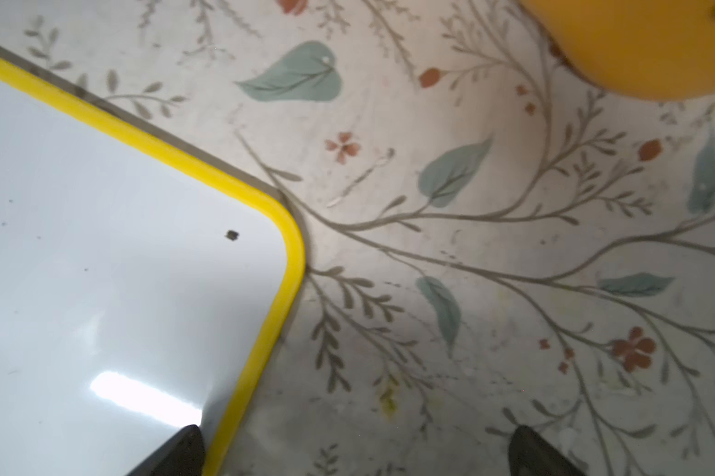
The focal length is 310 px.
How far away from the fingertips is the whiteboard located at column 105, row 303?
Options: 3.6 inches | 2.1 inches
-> 3.6 inches
